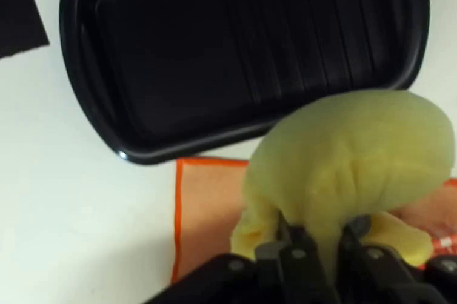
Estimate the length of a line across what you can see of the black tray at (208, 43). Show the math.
Physical size ≈ 25.2 cm
Opposite edges: (65, 62), (420, 62)
Size in pixels = 420 - 65 = 355 px
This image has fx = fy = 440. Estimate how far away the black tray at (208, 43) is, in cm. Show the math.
Depth = focal length · physical size / size in pixels = 440 · 25.2 / 355 = 31.2 cm
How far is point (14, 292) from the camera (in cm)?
42.7
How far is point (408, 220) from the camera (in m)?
0.360
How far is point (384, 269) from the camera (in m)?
0.119
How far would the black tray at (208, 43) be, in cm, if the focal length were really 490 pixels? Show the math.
Depth = focal length · physical size / size in pixels = 490 · 25.2 / 355 = 34.8 cm
